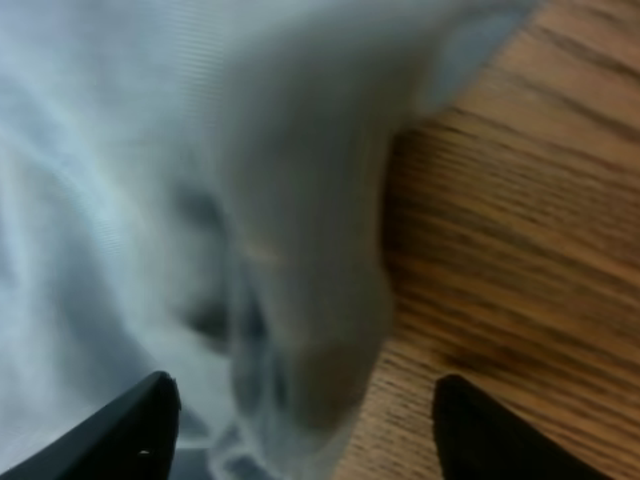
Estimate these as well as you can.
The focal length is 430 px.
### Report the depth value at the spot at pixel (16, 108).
10.6 cm.

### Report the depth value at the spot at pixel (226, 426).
12.0 cm.

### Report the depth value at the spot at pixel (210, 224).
10.4 cm.

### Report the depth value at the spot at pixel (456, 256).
10.3 cm.

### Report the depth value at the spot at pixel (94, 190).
10.9 cm.

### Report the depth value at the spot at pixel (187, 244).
10.8 cm.

